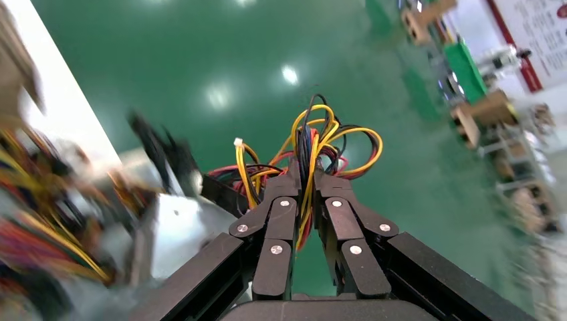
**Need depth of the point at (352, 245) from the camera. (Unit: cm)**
about 9.1 centimeters

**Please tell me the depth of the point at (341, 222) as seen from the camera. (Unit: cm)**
about 10.2 centimeters

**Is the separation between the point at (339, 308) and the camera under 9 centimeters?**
yes

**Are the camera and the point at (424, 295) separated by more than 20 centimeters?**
no

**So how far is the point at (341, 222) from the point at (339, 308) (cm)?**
about 4.0 centimeters

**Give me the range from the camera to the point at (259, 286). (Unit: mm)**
about 76 millimeters

